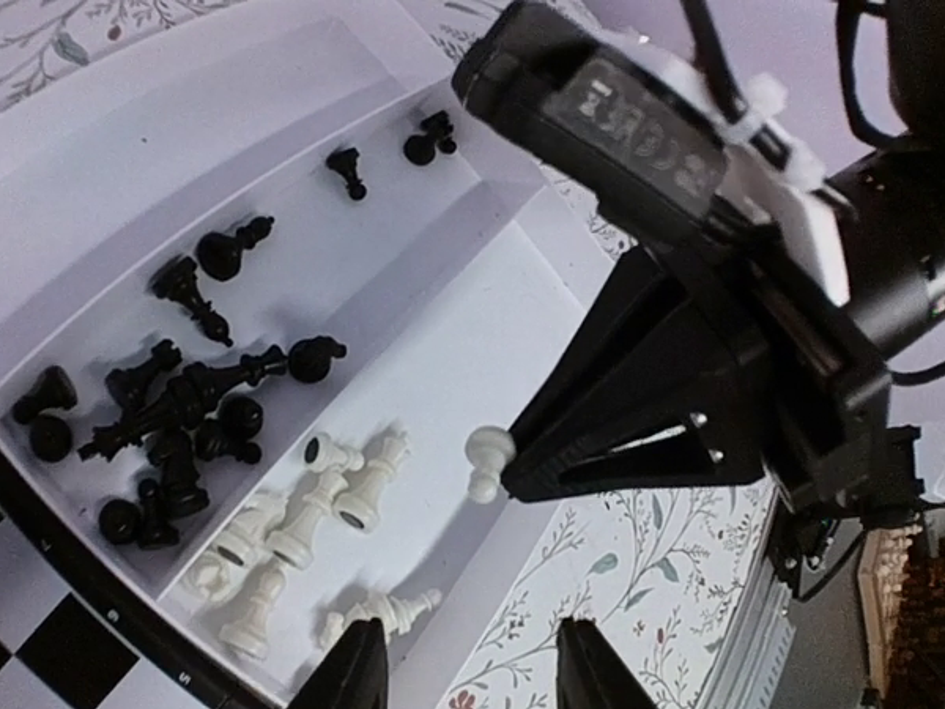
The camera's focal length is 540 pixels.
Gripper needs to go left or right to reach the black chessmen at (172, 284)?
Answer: Left
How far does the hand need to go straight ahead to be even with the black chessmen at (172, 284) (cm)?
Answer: 10.5 cm
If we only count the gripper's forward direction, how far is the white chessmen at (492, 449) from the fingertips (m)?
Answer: 0.069 m
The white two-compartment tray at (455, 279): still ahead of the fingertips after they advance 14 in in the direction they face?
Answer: No
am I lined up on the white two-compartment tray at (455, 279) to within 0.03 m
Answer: Yes
